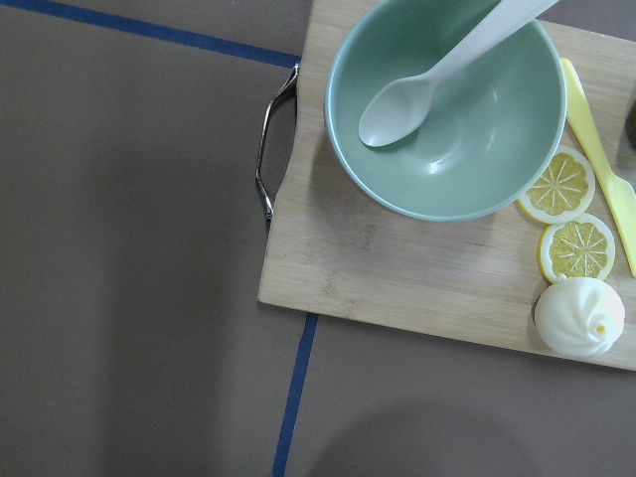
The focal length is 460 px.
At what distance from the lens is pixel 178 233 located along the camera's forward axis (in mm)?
342

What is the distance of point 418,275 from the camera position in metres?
0.341

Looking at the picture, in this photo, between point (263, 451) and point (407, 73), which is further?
point (263, 451)

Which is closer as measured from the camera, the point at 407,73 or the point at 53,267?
the point at 407,73

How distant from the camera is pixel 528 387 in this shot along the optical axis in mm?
359

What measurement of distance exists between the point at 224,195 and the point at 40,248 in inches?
5.56

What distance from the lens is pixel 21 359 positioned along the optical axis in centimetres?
34.3

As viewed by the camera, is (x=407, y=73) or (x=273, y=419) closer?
(x=407, y=73)

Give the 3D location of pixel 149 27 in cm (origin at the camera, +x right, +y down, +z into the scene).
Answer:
(-12.3, -15.2, 33.2)

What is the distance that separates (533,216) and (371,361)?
16.3cm

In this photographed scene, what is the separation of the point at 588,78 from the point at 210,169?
28.9cm

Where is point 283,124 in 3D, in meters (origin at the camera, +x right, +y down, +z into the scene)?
(-0.026, -0.083, 0.340)

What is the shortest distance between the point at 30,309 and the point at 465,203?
31.9 centimetres

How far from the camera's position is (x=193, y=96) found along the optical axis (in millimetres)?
336

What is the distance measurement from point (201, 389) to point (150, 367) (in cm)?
4.2

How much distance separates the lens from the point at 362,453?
1.174 ft

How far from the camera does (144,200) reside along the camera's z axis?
0.340 meters

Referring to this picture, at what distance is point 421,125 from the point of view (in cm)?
31.3

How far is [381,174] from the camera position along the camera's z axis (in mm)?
299

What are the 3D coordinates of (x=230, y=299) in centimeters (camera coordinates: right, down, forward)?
(-6.7, 4.7, 34.6)

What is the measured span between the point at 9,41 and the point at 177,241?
187 millimetres
